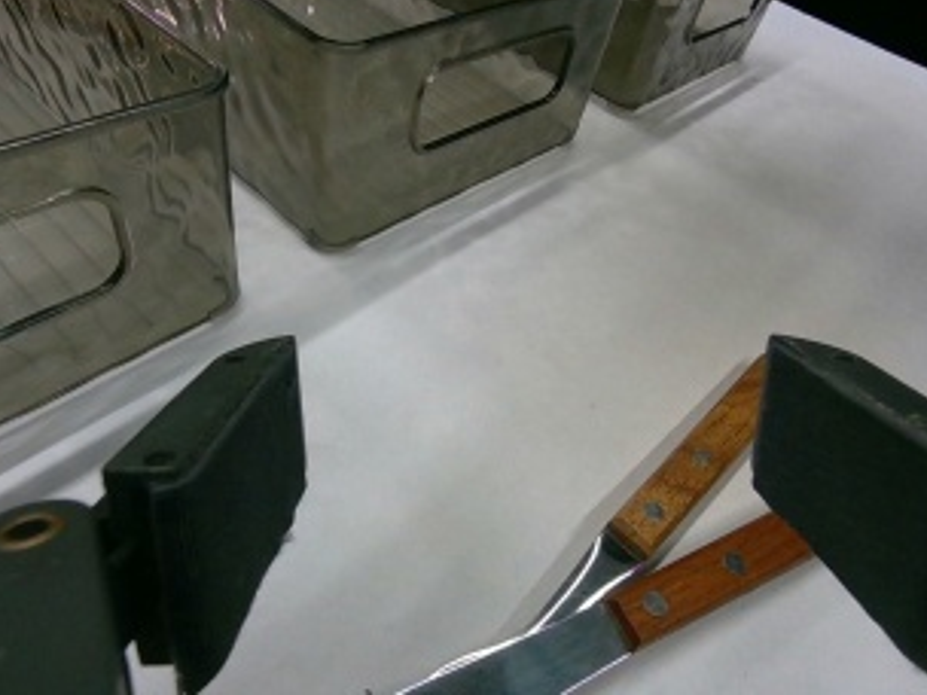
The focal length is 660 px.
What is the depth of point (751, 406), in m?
0.207
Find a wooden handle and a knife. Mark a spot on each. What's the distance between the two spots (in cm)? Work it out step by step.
Wooden handle: pixel (705, 458), depth ~ 19.0 cm
Knife: pixel (544, 662), depth ~ 14.5 cm
Gap in the image plane ~ 6.2 cm
Depth gap = 19.0 - 14.5 = 4.5 cm
Distance = sqrt(gap in the image plane**2 + depth gap**2) = sqrt(6.2**2 + 4.5**2) = 7.7 cm
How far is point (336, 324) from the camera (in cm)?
21.2
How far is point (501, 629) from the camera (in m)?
0.158
